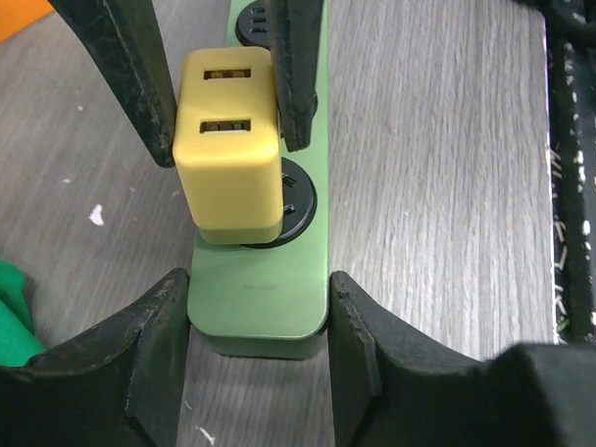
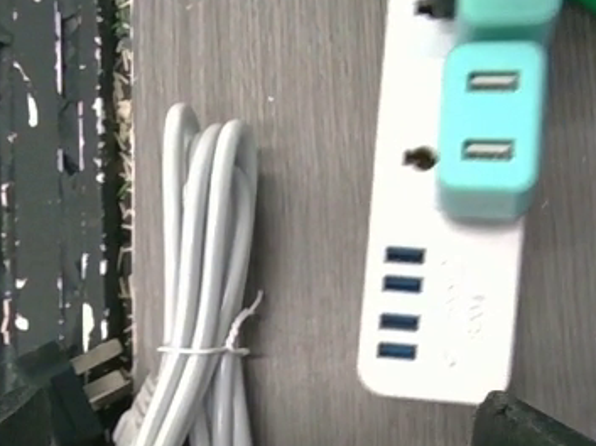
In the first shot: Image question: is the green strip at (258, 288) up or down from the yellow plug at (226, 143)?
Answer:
down
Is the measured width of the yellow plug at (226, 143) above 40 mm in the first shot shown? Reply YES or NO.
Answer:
NO
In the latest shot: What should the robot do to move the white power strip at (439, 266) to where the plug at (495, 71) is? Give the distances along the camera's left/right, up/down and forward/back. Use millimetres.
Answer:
5 mm right, then 49 mm up, then 42 mm back
